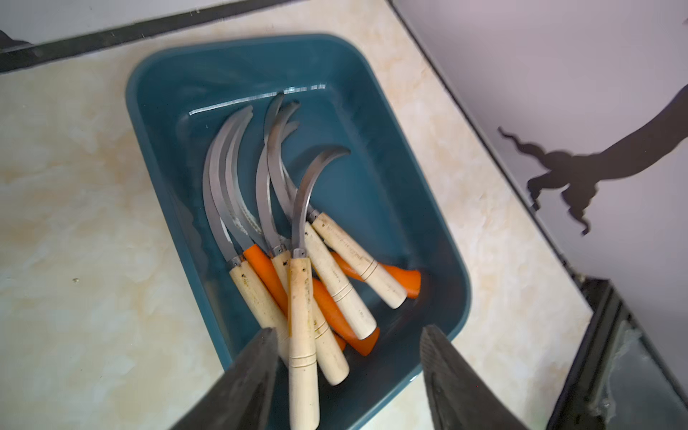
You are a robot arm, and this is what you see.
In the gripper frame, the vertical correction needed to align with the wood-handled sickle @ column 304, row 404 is 12 cm down.
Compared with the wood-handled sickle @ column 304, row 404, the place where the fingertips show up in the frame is higher.
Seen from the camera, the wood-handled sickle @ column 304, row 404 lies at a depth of 18 cm.
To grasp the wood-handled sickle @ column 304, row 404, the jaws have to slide left.
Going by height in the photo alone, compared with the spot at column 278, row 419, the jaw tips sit higher.
